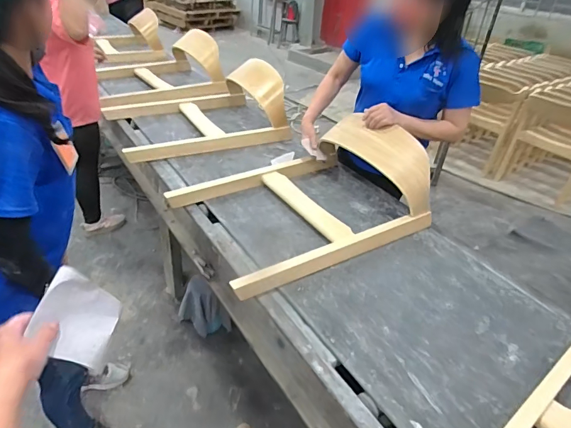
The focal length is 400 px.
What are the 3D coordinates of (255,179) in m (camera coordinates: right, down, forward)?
(-0.112, -0.126, 1.471)

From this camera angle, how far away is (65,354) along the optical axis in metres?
0.526

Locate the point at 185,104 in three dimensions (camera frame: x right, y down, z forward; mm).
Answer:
(-492, -538, 1960)

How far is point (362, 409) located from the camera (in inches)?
31.85

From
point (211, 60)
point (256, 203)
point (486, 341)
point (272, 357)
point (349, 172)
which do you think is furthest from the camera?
point (211, 60)

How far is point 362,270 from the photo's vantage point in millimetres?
1147

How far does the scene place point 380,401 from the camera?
2.701ft

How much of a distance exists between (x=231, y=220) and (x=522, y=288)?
88.7 cm

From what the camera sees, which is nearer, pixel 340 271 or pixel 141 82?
pixel 340 271

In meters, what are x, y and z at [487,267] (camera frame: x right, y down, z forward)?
(0.606, 0.161, 1.198)

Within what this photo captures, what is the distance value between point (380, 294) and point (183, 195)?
70.7 centimetres

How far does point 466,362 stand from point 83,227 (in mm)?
2017

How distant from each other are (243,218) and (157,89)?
3.664 ft

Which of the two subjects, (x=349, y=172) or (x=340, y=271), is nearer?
(x=340, y=271)

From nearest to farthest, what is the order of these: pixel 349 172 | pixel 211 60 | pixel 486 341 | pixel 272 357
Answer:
pixel 486 341 < pixel 272 357 < pixel 349 172 < pixel 211 60

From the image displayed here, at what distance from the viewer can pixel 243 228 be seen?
126.9cm

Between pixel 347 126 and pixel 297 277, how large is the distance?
2.052 feet

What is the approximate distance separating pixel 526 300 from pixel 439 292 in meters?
0.237

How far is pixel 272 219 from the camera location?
131.9cm

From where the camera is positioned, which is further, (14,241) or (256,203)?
(256,203)

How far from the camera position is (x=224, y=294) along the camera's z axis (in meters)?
1.307

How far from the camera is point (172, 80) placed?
2.510 metres

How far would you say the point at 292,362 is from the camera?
1.064 m
